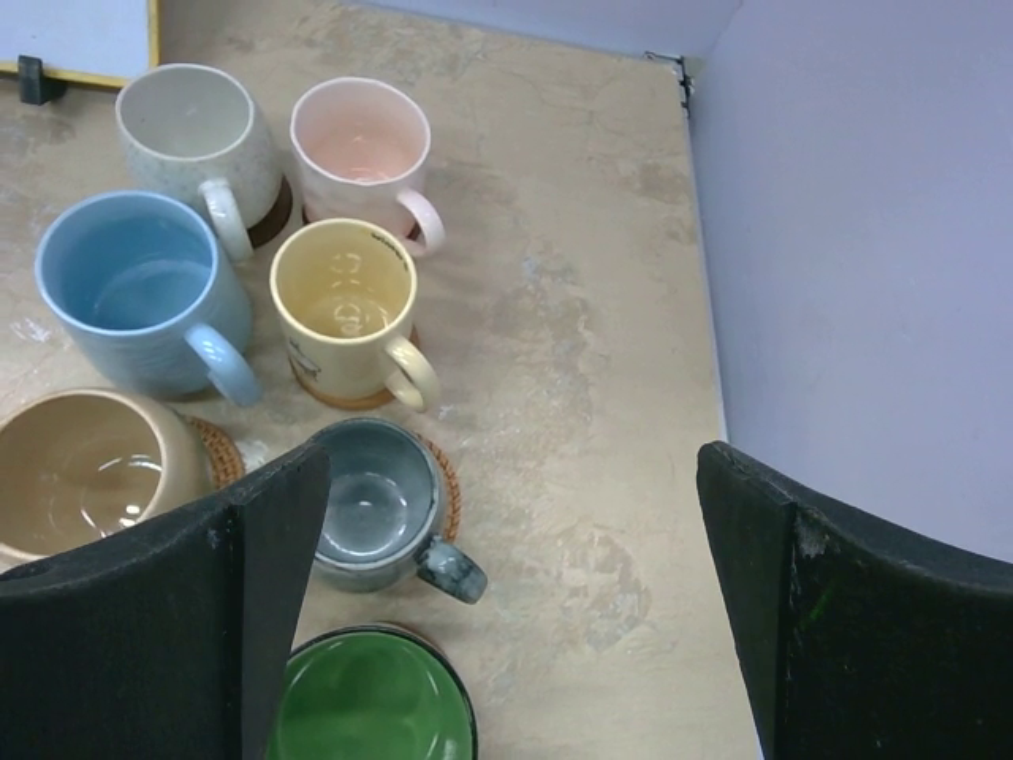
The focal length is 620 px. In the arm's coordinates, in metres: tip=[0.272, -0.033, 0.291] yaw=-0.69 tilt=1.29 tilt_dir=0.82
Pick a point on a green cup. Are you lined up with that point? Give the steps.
Green cup: pixel (374, 692)
Spot straight below the gripper: (442, 556)
Gap right in the image ≈ -0.030 m
Gap up in the image ≈ -0.064 m
Image right, in the arm's axes = (cos(yaw), sin(yaw)) = (cos(-0.69), sin(-0.69)) = (0.771, -0.637)
Image up, in the arm's axes = (-sin(yaw), cos(yaw)) = (0.637, 0.771)
Move = gap right · image right + gap up · image up = -0.030 · (0.771, -0.637) + (-0.064) · (0.637, 0.771) = (-0.064, -0.030) m
Goal = tip + move = (0.272, -0.033) + (-0.064, -0.030) = (0.208, -0.063) m
Length of the move = √((-0.064)² + (-0.030)²) = 0.071 m
Lined up (within 0.02 m)? 0.071 ≥ 0.02, so no
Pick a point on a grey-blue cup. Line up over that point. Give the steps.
Grey-blue cup: pixel (385, 515)
Spot straight below the gripper: (442, 556)
Gap right in the image ≈ -0.032 m
Gap up in the image ≈ 0.033 m
Image right, in the arm's axes = (cos(yaw), sin(yaw)) = (cos(-0.69), sin(-0.69)) = (0.771, -0.637)
Image up, in the arm's axes = (-sin(yaw), cos(yaw)) = (0.637, 0.771)
Move = gap right · image right + gap up · image up = -0.032 · (0.771, -0.637) + 0.033 · (0.637, 0.771) = (-0.004, 0.046) m
Goal = tip + move = (0.272, -0.033) + (-0.004, 0.046) = (0.268, 0.013) m
Length of the move = √((-0.004)² + 0.046²) = 0.046 m
Lined up already (within 0.02 m)? 0.046 ≥ 0.02, so no
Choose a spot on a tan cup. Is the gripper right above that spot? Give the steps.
Tan cup: pixel (342, 273)
Spot straight below the gripper: (442, 556)
Gap right in the image ≈ -0.070 m
Gap up in the image ≈ 0.179 m
Image right, in the arm's axes = (cos(yaw), sin(yaw)) = (cos(-0.69), sin(-0.69)) = (0.771, -0.637)
Image up, in the arm's axes = (-sin(yaw), cos(yaw)) = (0.637, 0.771)
Move = gap right · image right + gap up · image up = -0.070 · (0.771, -0.637) + 0.179 · (0.637, 0.771) = (0.060, 0.183) m
Goal = tip + move = (0.272, -0.033) + (0.060, 0.183) = (0.332, 0.150) m
Length of the move = √(0.060² + 0.183²) = 0.193 m
Lined up (within 0.02 m)? 0.193 ≥ 0.02, so no
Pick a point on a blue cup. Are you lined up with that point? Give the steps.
Blue cup: pixel (135, 277)
Spot straight below the gripper: (442, 556)
Gap right in the image ≈ -0.206 m
Gap up in the image ≈ 0.181 m
Image right, in the arm's axes = (cos(yaw), sin(yaw)) = (cos(-0.69), sin(-0.69)) = (0.771, -0.637)
Image up, in the arm's axes = (-sin(yaw), cos(yaw)) = (0.637, 0.771)
Move = gap right · image right + gap up · image up = -0.206 · (0.771, -0.637) + 0.181 · (0.637, 0.771) = (-0.044, 0.271) m
Goal = tip + move = (0.272, -0.033) + (-0.044, 0.271) = (0.228, 0.238) m
Length of the move = √((-0.044)² + 0.271²) = 0.275 m
Lined up (within 0.02 m)? 0.275 ≥ 0.02, so no
